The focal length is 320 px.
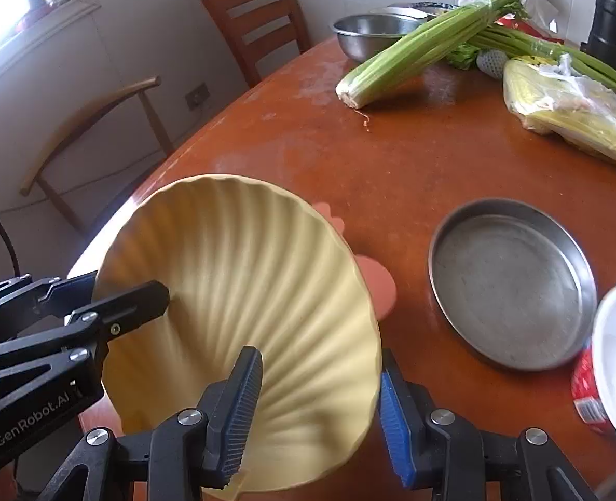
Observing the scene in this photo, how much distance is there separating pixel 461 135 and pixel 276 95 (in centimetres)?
25.4

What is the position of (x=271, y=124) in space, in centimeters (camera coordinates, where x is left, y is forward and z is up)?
(4.4, 36.6, 15.2)

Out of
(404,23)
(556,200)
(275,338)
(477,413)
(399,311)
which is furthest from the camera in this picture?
(404,23)

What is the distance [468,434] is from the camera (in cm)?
6.2

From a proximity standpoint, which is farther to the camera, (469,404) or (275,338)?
(469,404)

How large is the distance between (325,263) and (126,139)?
1020mm

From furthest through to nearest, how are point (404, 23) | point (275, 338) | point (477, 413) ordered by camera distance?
point (404, 23) > point (477, 413) > point (275, 338)

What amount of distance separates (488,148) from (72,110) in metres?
1.010

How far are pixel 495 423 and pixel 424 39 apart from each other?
1.309ft

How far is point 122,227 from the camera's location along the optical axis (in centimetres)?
14.7

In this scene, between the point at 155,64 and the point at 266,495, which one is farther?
the point at 155,64

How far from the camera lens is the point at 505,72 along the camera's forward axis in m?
0.345

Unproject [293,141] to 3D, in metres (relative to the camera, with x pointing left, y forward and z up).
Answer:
(0.016, 0.338, 0.119)

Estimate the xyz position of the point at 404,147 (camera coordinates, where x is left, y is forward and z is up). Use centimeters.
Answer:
(-9.7, 30.6, 10.7)

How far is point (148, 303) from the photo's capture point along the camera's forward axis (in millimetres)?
139

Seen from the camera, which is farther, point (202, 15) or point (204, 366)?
point (202, 15)

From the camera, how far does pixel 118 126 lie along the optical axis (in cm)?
82.6

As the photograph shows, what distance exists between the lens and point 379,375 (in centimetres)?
9.9

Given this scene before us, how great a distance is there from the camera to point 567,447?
126mm

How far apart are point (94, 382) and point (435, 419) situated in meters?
0.106

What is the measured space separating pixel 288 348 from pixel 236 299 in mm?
34

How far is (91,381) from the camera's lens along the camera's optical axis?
8.2 centimetres

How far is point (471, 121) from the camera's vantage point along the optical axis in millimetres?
326
